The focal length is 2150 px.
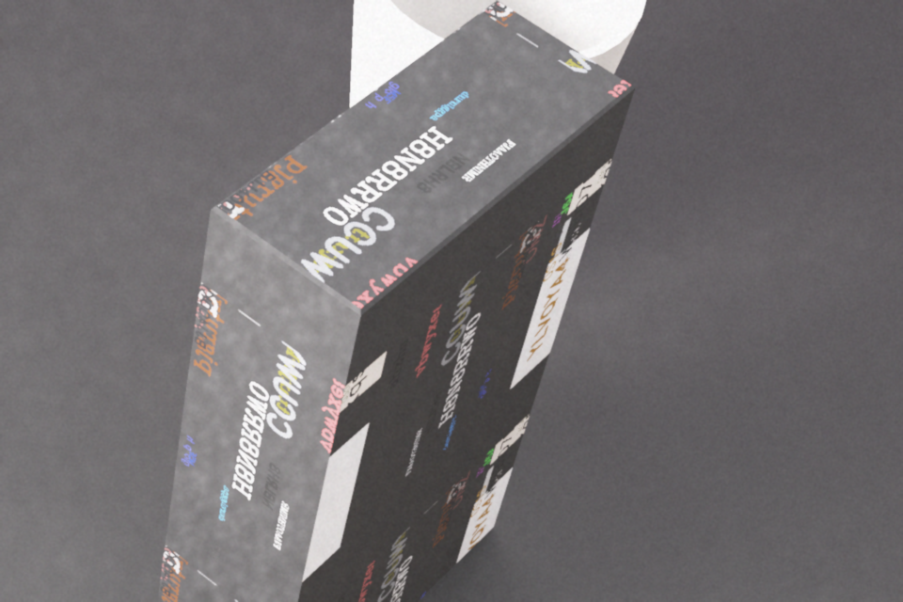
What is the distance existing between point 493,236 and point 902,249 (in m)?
0.280

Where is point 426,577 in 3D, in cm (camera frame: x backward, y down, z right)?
(-55.9, 7.2, -0.6)

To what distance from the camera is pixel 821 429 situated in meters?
0.633

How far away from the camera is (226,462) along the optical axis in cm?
46.7

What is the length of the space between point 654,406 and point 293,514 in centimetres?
19.1

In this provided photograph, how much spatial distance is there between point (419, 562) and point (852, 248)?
215 millimetres

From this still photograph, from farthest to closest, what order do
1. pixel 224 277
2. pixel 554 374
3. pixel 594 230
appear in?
1. pixel 594 230
2. pixel 554 374
3. pixel 224 277

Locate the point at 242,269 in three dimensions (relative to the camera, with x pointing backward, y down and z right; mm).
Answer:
(-426, -6, -41)

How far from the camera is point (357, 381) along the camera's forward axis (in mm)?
429

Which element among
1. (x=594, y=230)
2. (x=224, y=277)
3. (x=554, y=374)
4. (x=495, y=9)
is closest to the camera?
(x=224, y=277)

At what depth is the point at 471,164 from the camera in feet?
1.450

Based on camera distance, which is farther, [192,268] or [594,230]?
[594,230]

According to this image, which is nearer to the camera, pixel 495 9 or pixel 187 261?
pixel 495 9

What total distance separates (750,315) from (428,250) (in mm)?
256

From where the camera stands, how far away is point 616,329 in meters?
0.646

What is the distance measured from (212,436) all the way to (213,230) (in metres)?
0.060

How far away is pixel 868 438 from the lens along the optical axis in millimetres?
634

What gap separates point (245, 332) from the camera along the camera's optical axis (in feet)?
1.432

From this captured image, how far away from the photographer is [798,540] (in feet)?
1.980

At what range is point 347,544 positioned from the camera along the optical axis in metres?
0.486

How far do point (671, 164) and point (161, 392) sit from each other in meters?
0.196

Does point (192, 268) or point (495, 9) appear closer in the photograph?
point (495, 9)

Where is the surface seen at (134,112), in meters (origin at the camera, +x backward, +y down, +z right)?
(-0.671, -0.059, -0.099)
